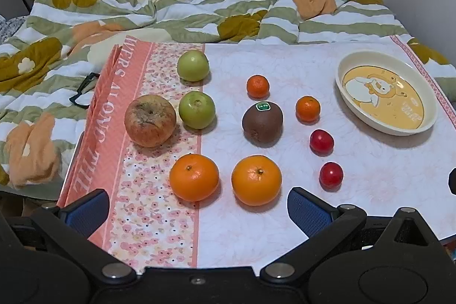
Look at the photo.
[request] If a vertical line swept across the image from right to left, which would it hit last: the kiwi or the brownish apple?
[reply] the brownish apple
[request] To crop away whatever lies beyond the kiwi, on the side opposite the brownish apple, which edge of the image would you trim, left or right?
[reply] right
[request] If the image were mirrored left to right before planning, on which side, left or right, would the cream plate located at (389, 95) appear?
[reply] left
